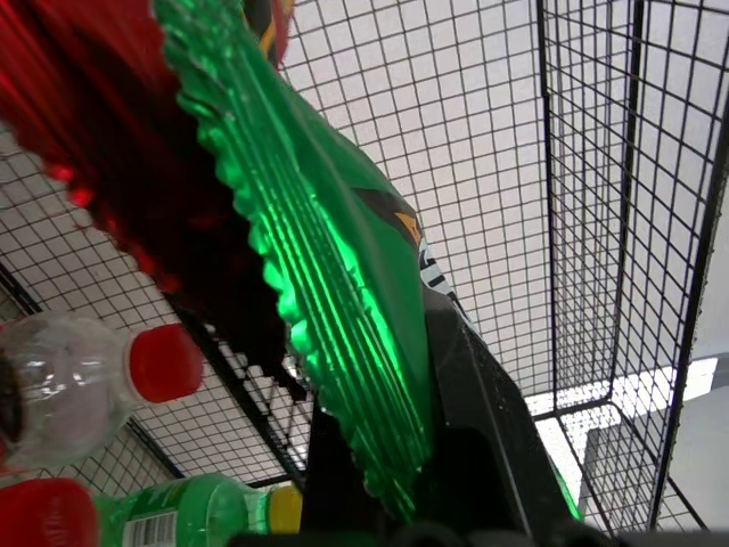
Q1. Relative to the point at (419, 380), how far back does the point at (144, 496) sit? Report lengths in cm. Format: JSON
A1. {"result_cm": 17.3}

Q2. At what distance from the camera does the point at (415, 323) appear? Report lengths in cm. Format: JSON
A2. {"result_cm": 6.5}

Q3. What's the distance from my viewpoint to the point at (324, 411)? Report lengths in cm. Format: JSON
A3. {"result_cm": 6.7}

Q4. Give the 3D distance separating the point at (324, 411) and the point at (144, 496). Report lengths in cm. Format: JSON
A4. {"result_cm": 22.2}

